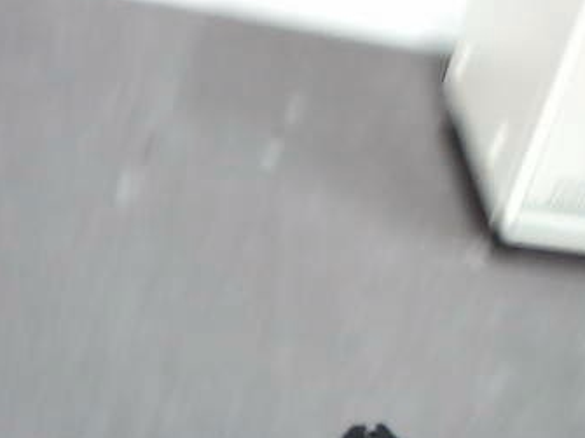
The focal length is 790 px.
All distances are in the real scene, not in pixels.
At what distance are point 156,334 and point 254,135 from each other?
222 millimetres

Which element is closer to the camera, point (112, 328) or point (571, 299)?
point (112, 328)

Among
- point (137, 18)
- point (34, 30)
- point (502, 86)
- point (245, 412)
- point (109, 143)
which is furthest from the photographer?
point (137, 18)

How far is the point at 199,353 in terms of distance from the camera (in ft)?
1.188

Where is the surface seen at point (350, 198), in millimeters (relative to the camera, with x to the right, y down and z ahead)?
(37, -13, 505)

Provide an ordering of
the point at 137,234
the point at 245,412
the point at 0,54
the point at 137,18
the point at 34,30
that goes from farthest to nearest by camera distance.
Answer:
1. the point at 137,18
2. the point at 34,30
3. the point at 0,54
4. the point at 137,234
5. the point at 245,412

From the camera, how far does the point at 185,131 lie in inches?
21.53

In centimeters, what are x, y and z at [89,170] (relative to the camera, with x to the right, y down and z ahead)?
(-11.8, -2.8, 48.5)

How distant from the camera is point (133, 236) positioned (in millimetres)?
433

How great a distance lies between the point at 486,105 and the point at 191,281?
22.3cm

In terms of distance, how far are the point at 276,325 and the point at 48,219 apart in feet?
0.457

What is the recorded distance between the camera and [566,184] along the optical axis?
1.395 feet

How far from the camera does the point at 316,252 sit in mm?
446

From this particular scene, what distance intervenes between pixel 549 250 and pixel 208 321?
22.9cm

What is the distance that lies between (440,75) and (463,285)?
0.321 metres

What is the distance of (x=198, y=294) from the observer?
400 millimetres

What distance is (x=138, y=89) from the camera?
587mm

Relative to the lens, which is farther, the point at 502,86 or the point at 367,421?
the point at 502,86

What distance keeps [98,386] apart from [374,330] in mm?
136

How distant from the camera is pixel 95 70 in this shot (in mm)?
601

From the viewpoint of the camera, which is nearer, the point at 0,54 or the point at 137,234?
the point at 137,234

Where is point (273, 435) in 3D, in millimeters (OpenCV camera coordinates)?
(-8, 90, 326)

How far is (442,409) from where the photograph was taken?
353 millimetres
